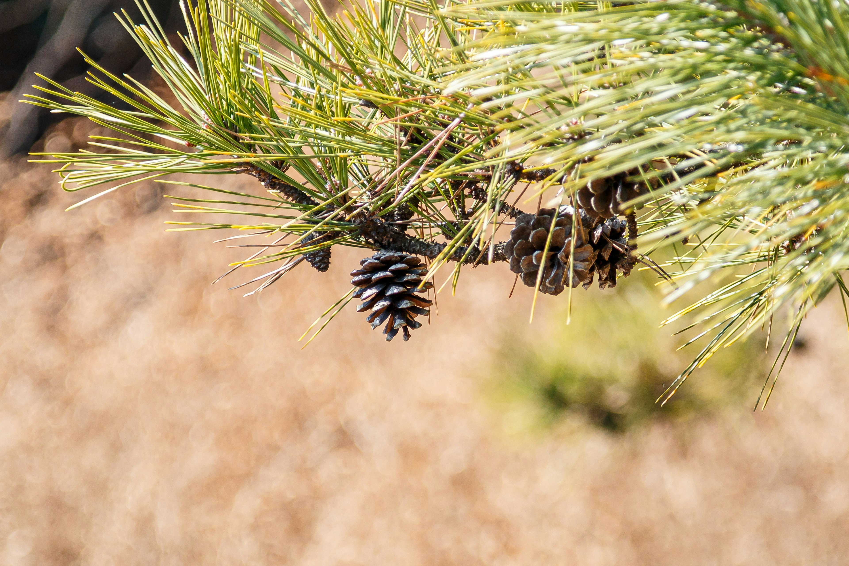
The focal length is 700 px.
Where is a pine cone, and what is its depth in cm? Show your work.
Pixel: (557, 253)
Edges: (508, 240), (594, 261)
Size in the image = √((594 − 508)² + (261 − 240)²) = 89 px
Actual size ≈ 4.5 cm
Depth = focal length × actual size ÷ size in the image = 700 × 4.5 ÷ 89 = 35.4 cm
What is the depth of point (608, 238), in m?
0.364
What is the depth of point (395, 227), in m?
0.405
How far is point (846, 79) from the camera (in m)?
0.236
